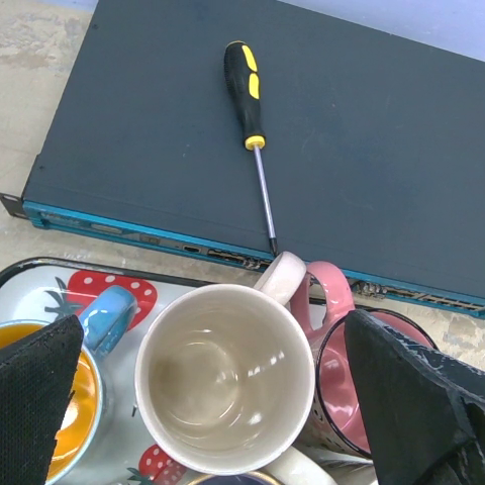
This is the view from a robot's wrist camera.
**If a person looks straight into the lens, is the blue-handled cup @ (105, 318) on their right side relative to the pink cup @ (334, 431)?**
yes

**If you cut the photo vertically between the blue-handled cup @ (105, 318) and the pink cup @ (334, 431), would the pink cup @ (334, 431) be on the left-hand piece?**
no

